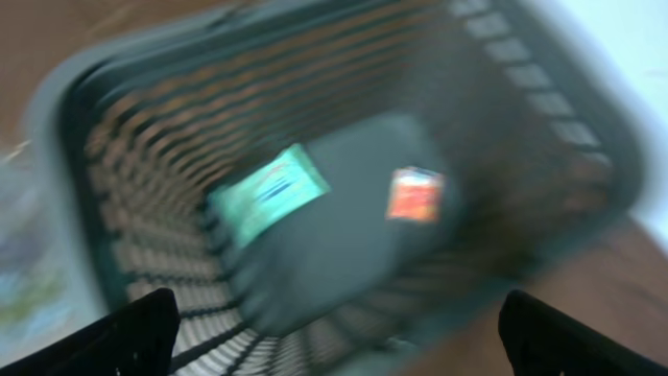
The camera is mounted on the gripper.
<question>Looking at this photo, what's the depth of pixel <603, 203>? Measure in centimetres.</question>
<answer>28.4 cm</answer>
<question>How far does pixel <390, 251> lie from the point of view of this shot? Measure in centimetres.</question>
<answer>47.5 cm</answer>
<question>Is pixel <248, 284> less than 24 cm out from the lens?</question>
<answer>Nope</answer>
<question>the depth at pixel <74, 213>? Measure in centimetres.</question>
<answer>21.9 cm</answer>
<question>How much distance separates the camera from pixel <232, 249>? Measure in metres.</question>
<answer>0.460 m</answer>
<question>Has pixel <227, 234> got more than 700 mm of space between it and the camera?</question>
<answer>Nope</answer>
